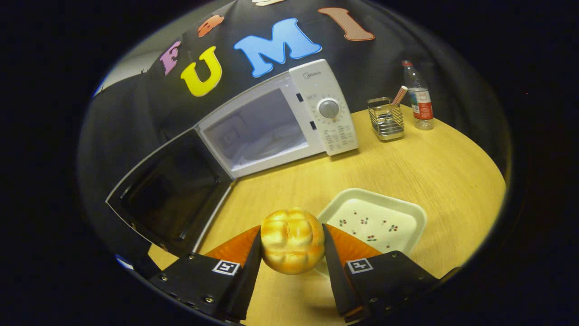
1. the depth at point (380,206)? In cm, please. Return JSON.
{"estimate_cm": 18.6}
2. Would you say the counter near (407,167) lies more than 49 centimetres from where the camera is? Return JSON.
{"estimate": false}
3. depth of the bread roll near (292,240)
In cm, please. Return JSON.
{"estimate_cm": 10.3}
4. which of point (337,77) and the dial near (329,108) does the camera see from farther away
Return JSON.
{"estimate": "point (337,77)"}
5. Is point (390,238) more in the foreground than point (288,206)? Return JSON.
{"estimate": true}
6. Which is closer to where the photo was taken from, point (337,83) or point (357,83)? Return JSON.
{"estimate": "point (337,83)"}
